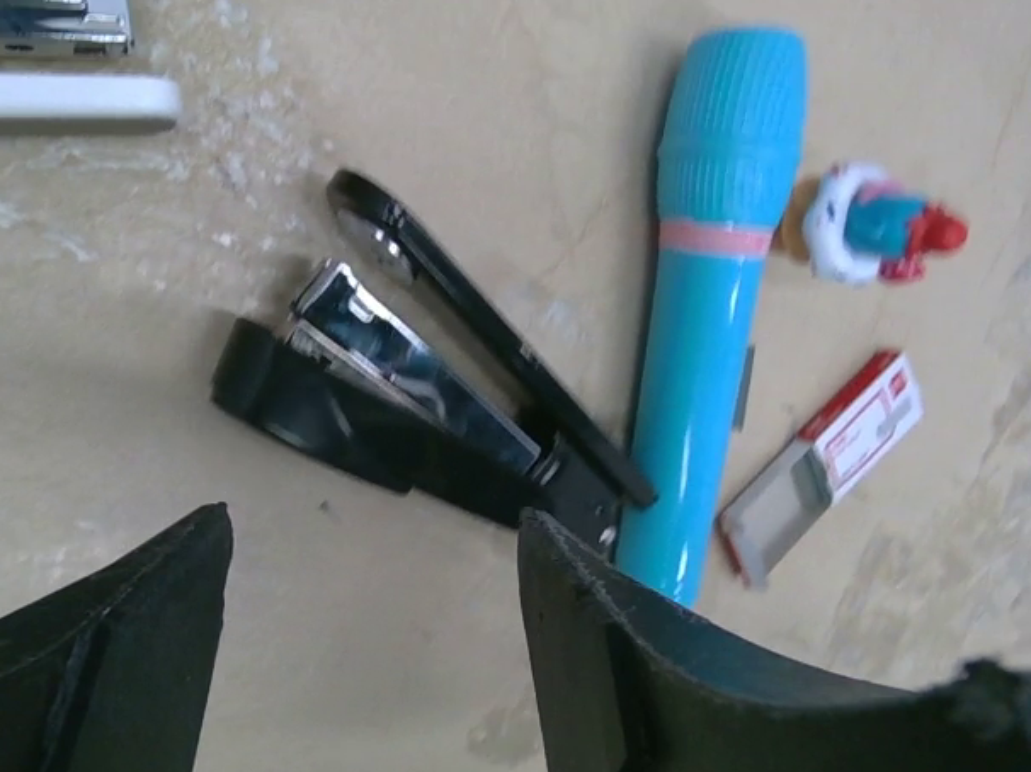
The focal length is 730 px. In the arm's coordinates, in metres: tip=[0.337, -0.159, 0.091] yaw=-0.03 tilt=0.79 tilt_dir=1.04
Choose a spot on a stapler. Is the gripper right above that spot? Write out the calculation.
Stapler: pixel (339, 381)
Going straight down, the gripper lands at: (266, 444)
Gap right in the picture ≈ 0.014 m
Gap up in the picture ≈ 0.021 m
Picture right, in the arm's axes = (cos(yaw), sin(yaw)) = (cos(-0.03), sin(-0.03)) = (1.000, -0.030)
Picture up, in the arm's axes = (-sin(yaw), cos(yaw)) = (0.030, 1.000)
Move = gap right * picture right + gap up * picture up = 0.014 * (1.000, -0.030) + 0.021 * (0.030, 1.000) = (0.015, 0.021) m
Goal = tip + move = (0.337, -0.159) + (0.015, 0.021) = (0.352, -0.138) m
Distance to move = sqrt(0.015^2 + 0.021^2) = 0.026 m
Lined up (within 0.02 m)? 0.026 >= 0.02, so no
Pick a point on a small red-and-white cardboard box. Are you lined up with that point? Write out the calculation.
Small red-and-white cardboard box: pixel (839, 444)
Going straight down, the gripper lands at: (266, 444)
Gap right in the picture ≈ 0.257 m
Gap up in the picture ≈ -0.022 m
Picture right, in the arm's axes = (cos(yaw), sin(yaw)) = (cos(-0.03), sin(-0.03)) = (1.000, -0.030)
Picture up, in the arm's axes = (-sin(yaw), cos(yaw)) = (0.030, 1.000)
Move = gap right * picture right + gap up * picture up = 0.257 * (1.000, -0.030) + (-0.022) * (0.030, 1.000) = (0.256, -0.030) m
Goal = tip + move = (0.337, -0.159) + (0.256, -0.030) = (0.593, -0.189) m
Distance to move = sqrt(0.256^2 + (-0.030)^2) = 0.258 m
Lined up (within 0.02 m)? 0.258 >= 0.02, so no
